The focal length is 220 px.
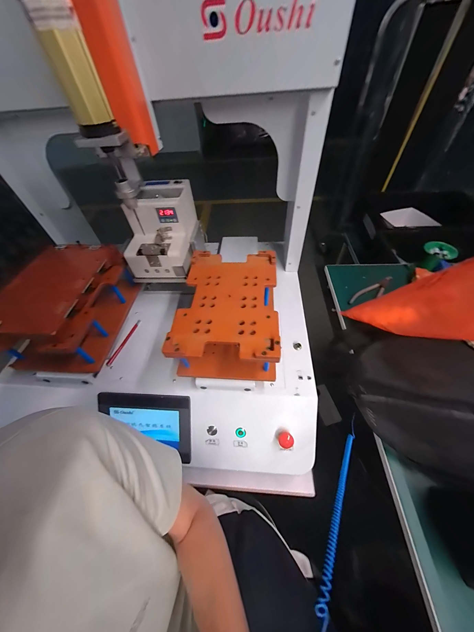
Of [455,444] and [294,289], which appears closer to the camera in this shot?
[455,444]

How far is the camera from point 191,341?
37.6 cm

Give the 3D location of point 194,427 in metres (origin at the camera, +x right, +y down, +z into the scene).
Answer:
(-0.089, 0.235, 0.456)

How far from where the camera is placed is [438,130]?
1146 millimetres

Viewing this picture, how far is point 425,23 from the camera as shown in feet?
3.101

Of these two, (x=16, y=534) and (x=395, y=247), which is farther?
(x=395, y=247)

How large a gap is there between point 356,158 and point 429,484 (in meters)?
1.861

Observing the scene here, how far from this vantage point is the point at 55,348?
37.0 cm

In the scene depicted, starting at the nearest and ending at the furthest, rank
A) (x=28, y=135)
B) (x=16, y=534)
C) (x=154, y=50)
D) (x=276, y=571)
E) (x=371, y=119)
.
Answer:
1. (x=16, y=534)
2. (x=154, y=50)
3. (x=276, y=571)
4. (x=28, y=135)
5. (x=371, y=119)

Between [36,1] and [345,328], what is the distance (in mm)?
641

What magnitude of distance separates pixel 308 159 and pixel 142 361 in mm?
565

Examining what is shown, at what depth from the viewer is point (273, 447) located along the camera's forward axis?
0.444 metres

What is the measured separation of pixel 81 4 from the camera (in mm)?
266

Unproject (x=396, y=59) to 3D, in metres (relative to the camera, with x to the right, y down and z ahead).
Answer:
(0.773, -1.242, 1.054)

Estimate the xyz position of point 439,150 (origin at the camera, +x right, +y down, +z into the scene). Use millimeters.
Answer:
(1116, -911, 1201)

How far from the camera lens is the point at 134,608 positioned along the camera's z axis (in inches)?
9.51

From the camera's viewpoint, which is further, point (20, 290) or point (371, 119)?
point (371, 119)

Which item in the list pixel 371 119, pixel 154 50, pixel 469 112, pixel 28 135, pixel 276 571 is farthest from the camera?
pixel 371 119

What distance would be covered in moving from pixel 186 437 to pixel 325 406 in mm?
514

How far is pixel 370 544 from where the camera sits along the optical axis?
0.673 metres

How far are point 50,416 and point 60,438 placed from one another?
2.0 centimetres

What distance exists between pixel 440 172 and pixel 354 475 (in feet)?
5.511

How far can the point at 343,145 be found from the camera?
146.0 centimetres
